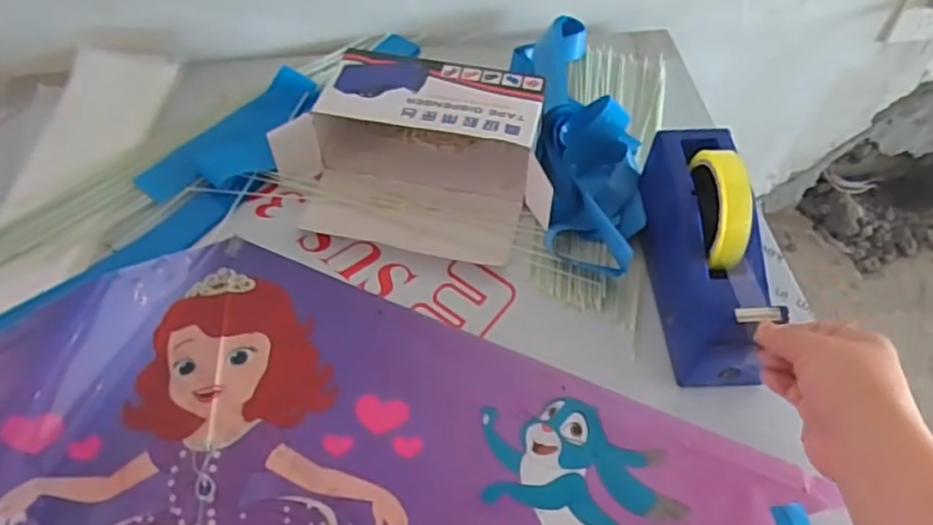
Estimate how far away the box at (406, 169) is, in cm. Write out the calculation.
Endpoints: (268, 137), (525, 185)
Real size ≈ 25.7 cm
Size in the image = sqrt((525 - 268)^2 + (185 - 137)^2) = 261 px
Focal length ≈ 660 px
Distance = focal length * real size / size in the image = 660 * 25.7 / 261 = 65.0 cm
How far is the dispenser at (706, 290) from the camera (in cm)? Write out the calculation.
Endpoints: (677, 130), (741, 385)
Real size ≈ 21.1 cm
Size in the image = sqrt((741 - 677)^2 + (385 - 130)^2) = 263 px
Distance = focal length * real size / size in the image = 660 * 21.1 / 263 = 53.0 cm
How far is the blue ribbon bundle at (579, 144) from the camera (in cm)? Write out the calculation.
Endpoints: (559, 16), (610, 275)
Real size ≈ 27.0 cm
Size in the image = sqrt((610 - 559)^2 + (275 - 16)^2) = 264 px
Distance = focal length * real size / size in the image = 660 * 27.0 / 264 = 67.5 cm
